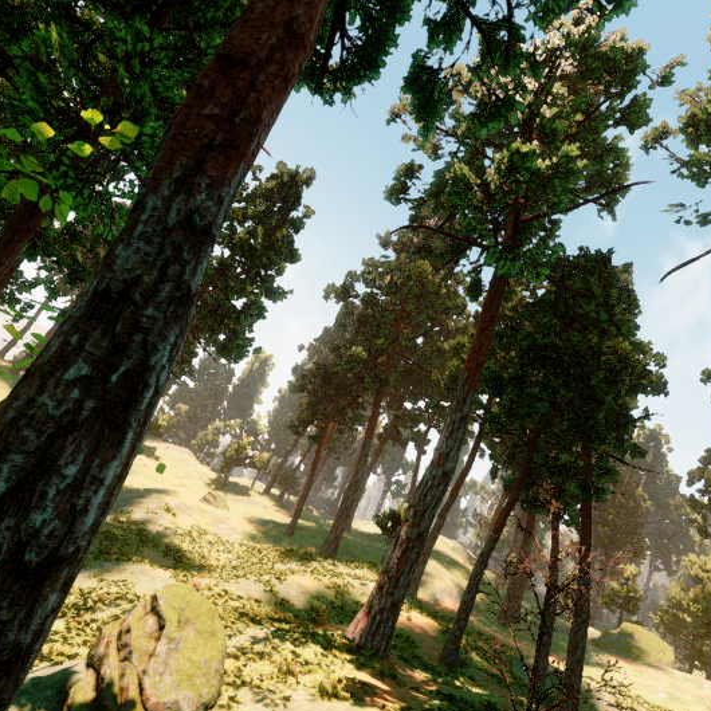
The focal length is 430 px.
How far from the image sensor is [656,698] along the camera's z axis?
96.3 ft

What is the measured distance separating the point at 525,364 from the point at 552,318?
3444 mm

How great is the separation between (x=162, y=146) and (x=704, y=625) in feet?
223

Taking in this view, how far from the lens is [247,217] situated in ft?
104

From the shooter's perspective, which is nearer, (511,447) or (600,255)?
(600,255)

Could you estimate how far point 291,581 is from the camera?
73.8 ft

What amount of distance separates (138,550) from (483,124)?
97.7ft

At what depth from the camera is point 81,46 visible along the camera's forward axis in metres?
16.2

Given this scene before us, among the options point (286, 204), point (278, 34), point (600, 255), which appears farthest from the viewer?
point (286, 204)

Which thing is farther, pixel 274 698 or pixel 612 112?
pixel 612 112

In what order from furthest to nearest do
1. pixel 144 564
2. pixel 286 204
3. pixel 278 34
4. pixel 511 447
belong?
pixel 286 204
pixel 511 447
pixel 144 564
pixel 278 34

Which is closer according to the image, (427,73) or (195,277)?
(195,277)

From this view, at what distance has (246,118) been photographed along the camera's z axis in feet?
10.8

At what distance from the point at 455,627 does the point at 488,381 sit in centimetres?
1224

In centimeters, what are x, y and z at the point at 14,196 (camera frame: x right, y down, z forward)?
(-309, -145, 384)

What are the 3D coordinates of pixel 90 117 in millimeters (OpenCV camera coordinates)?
(-2082, -1880, 3291)

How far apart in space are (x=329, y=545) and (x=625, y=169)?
36.7 m

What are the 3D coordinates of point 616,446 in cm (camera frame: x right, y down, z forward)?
(1359, 464, 2253)

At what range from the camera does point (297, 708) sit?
1079cm

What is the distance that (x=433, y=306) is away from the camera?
43.1 m

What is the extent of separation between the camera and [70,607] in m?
16.7

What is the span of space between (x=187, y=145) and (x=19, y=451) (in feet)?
7.27

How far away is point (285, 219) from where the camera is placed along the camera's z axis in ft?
109
